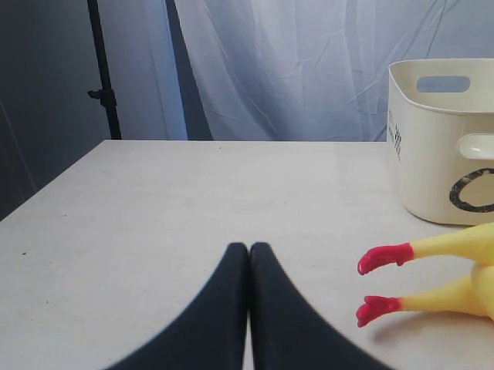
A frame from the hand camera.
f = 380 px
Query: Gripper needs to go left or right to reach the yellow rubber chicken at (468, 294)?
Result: right
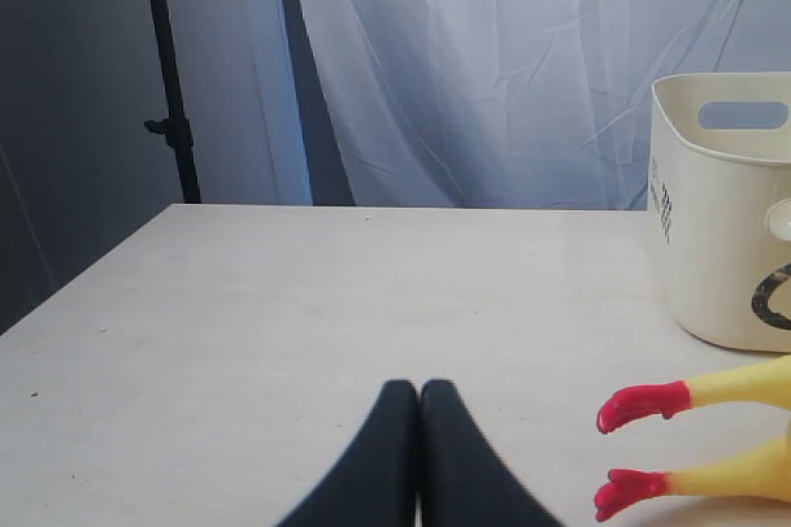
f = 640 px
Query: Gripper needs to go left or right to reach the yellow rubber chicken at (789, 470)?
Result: right
